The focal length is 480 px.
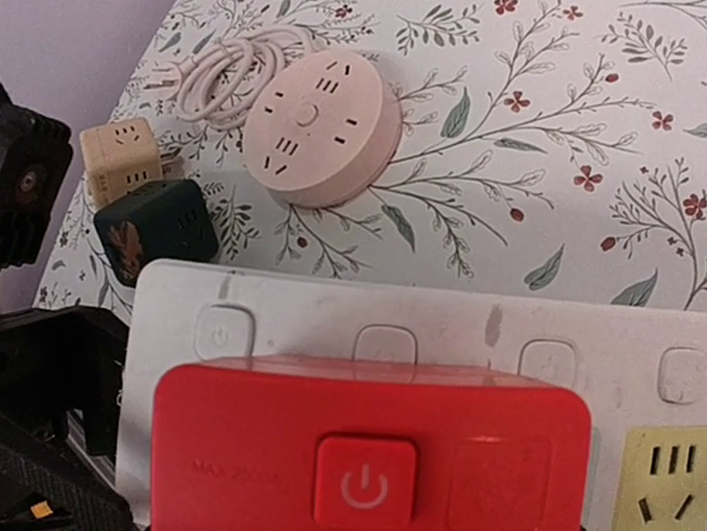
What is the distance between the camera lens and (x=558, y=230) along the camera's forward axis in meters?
0.22

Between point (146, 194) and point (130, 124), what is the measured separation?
0.304 ft

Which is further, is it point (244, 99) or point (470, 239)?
point (244, 99)

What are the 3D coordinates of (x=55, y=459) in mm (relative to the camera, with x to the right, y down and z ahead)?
(-73, 48, 97)

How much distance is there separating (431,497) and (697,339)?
104mm

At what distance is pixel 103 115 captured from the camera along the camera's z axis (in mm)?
501

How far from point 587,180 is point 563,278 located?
2.09 inches

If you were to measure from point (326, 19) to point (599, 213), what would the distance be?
25.4cm

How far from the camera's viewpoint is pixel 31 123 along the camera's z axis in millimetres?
125

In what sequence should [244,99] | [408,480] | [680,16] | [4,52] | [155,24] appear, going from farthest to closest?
[155,24] → [4,52] → [244,99] → [680,16] → [408,480]

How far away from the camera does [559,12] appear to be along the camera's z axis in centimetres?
25.3

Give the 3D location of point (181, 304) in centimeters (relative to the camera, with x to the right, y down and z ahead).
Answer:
(-4.6, 1.1, 12.4)

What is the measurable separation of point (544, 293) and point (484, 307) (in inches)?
4.64

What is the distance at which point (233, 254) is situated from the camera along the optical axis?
31.8 centimetres

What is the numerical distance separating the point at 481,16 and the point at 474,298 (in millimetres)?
240

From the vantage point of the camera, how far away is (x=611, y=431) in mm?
109

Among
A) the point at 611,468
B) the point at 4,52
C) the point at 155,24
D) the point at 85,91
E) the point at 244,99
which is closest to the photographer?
the point at 611,468

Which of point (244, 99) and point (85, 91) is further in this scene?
point (85, 91)

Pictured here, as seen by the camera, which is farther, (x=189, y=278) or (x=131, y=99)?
(x=131, y=99)

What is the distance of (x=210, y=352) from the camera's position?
0.395 ft

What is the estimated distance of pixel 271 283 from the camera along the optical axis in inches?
4.84

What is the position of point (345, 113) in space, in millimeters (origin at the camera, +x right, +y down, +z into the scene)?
(-5, -87, 268)

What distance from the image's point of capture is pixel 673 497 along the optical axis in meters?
0.10
